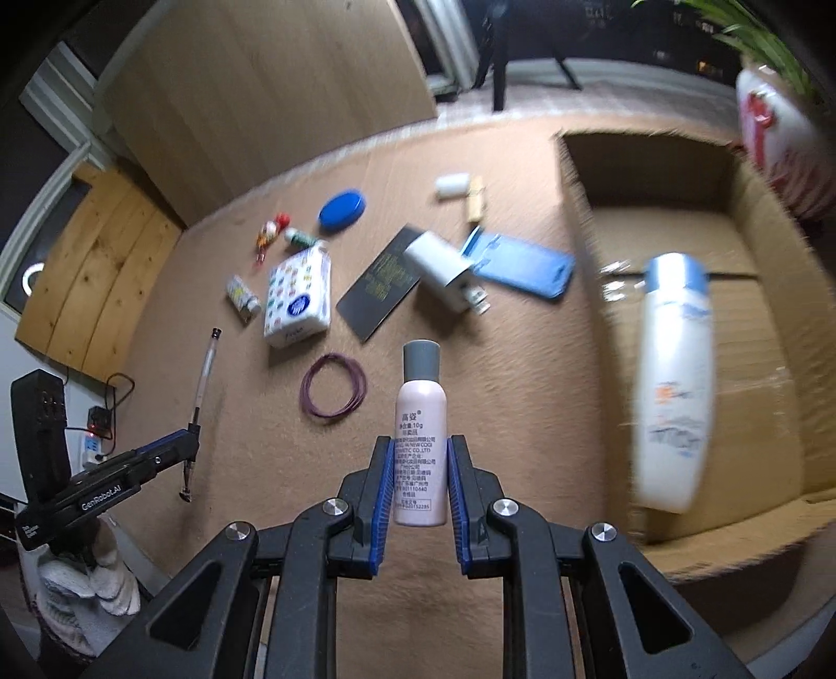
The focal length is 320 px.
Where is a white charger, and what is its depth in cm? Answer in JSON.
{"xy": [439, 265], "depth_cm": 18.7}
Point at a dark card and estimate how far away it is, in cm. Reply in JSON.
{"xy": [384, 283], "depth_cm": 24.1}
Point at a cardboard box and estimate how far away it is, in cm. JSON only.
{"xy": [640, 196], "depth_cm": 18.6}
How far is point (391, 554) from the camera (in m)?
0.165
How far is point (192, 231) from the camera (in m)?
0.488
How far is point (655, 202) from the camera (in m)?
0.181
